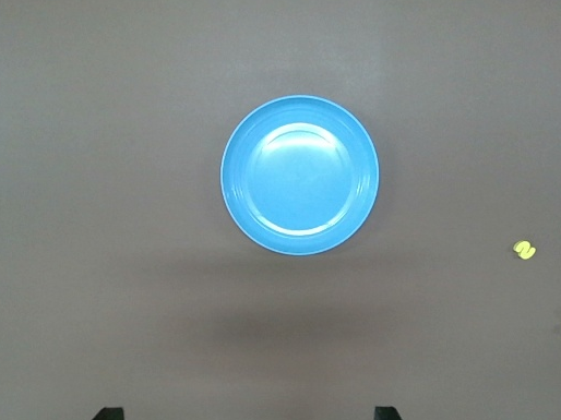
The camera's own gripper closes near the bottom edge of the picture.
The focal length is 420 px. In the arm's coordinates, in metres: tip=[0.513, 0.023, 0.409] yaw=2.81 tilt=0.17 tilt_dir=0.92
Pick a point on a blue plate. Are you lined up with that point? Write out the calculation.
Blue plate: at (299, 169)
Where the gripper would land: (285, 226)
Error right in the picture: about 0.019 m
Error up in the picture: about 0.073 m
Picture right, in the arm's axes = (cos(yaw), sin(yaw)) = (cos(2.81), sin(2.81)) = (-0.946, 0.326)
Picture up, in the arm's axes = (-sin(yaw), cos(yaw)) = (-0.326, -0.946)
Move = error right * picture right + error up * picture up = 0.019 * (-0.946, 0.326) + 0.073 * (-0.326, -0.946) = (-0.042, -0.063) m
Target = tip + move = (0.513, 0.023) + (-0.042, -0.063) = (0.471, -0.040) m
Distance to move = sqrt((-0.042)^2 + (-0.063)^2) = 0.076 m
Lined up (within 0.02 m)? 0.076 >= 0.02, so no
